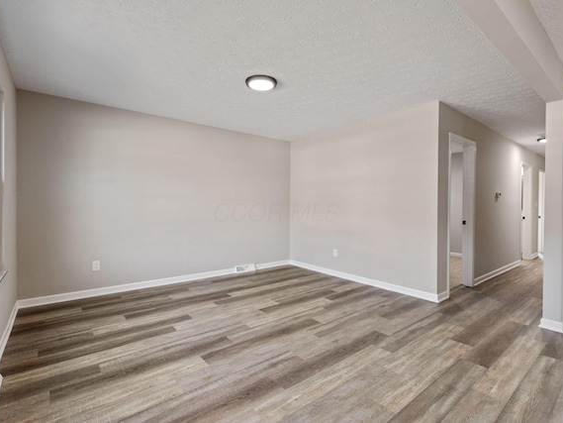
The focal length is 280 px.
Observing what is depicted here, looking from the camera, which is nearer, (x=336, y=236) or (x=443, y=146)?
(x=443, y=146)

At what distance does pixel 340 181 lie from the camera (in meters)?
4.66

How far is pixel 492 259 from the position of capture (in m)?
4.74

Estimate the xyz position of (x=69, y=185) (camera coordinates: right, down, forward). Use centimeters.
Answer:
(-256, -31, 339)

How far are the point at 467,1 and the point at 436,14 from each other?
2.06 feet

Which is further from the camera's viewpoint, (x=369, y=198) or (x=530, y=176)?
(x=530, y=176)

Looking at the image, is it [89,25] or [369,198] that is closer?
[89,25]

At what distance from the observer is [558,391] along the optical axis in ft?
6.09

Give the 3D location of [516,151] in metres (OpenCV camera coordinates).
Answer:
(4.45, -1.14, 5.51)

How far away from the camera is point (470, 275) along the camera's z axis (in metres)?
4.20

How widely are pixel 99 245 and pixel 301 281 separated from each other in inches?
111

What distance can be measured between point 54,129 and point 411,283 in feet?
15.7

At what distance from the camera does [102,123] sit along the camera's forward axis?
360 cm

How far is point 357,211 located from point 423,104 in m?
1.68

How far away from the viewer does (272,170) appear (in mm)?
5369

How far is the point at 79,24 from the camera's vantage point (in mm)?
1983

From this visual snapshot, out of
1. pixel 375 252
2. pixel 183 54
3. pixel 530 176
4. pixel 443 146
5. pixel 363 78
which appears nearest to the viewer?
pixel 183 54

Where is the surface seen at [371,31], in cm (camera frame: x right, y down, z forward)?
(65, -130, 207)

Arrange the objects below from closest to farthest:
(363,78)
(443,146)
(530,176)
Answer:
(363,78)
(443,146)
(530,176)

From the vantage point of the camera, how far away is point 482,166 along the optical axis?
4394mm

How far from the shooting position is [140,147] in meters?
3.88

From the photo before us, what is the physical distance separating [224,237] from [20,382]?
10.1ft

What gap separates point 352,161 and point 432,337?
2.68 metres
